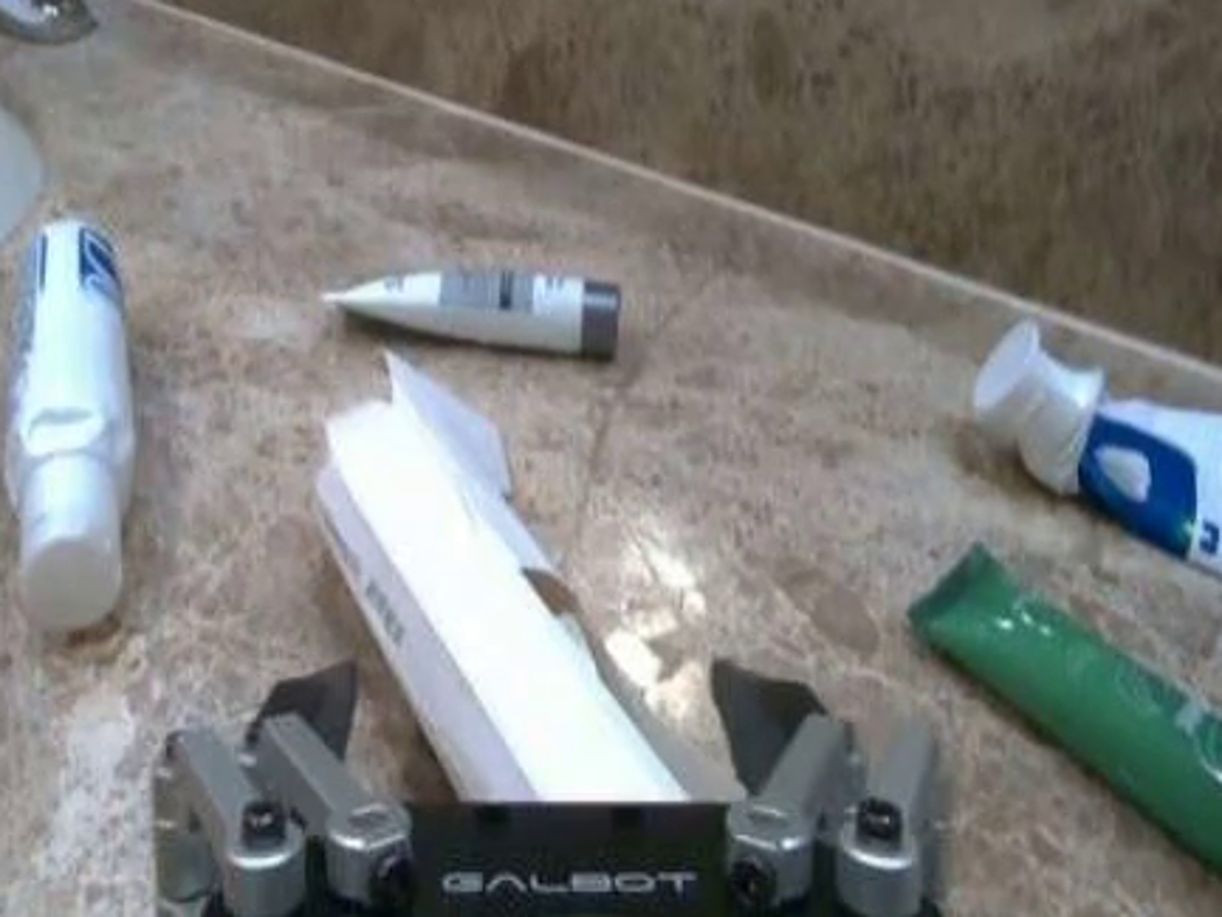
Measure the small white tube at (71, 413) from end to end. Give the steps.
Real size ≈ 12.8 cm
Opposite edges: (60, 631), (81, 225)
Apparent size = √((81 - 60)² + (631 - 225)²) = 407 px
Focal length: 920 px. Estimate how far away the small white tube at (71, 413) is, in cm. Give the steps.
Depth = focal length · real size / apparent size = 920 · 12.8 / 407 = 28.9 cm
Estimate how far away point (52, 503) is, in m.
0.26
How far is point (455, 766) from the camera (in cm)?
22.1
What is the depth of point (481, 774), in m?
0.21
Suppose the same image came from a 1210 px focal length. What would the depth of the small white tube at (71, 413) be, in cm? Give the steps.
Depth = focal length · real size / apparent size = 1210 · 12.8 / 407 = 38.1 cm
